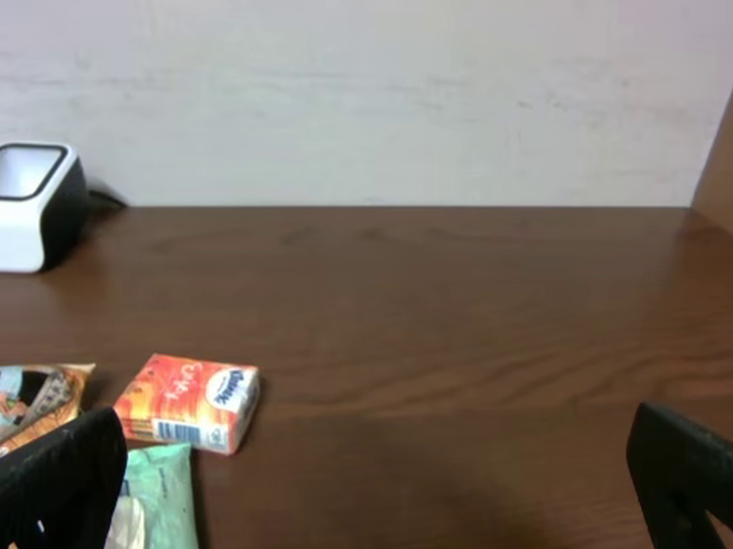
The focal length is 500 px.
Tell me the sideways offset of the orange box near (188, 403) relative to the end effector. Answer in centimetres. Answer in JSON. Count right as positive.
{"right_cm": -10.8}
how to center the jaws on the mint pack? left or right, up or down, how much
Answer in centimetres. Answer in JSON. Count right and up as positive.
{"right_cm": -10.1, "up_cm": -12.8}
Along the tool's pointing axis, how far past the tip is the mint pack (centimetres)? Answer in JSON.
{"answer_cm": 10.0}
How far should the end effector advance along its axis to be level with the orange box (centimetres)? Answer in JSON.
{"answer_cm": 16.0}
